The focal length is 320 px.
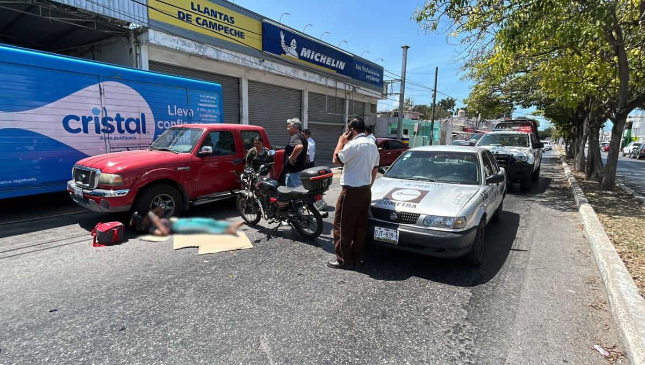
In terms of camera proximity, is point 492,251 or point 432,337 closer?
point 432,337

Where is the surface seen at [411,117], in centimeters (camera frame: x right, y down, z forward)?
(1164, -854, 4231)

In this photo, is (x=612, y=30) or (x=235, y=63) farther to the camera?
(x=235, y=63)

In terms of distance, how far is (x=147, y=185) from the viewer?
15.0ft

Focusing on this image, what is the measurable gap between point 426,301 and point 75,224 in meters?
5.85

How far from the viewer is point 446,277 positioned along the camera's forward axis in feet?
12.9

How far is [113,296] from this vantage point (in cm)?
330

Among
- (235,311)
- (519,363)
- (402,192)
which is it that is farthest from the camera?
(402,192)

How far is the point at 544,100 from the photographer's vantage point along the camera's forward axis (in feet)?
60.6

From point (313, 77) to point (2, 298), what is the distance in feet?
51.5

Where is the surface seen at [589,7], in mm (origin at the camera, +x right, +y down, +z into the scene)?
(4983, -3277, 6039)

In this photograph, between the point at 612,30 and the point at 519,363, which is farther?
the point at 612,30

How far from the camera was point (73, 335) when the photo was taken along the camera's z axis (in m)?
2.68

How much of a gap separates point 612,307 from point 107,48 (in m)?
14.5

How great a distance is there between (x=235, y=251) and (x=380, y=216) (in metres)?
2.09

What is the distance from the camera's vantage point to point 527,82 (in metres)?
15.1

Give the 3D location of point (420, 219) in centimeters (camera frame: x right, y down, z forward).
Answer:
(117, 44, 386)

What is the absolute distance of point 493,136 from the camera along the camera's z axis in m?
11.6

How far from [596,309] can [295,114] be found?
15591 millimetres

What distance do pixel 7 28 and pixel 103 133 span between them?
863cm

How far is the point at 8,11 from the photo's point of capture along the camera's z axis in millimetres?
9352

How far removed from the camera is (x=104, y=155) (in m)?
4.91

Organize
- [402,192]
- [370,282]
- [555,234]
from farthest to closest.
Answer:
[555,234] → [402,192] → [370,282]
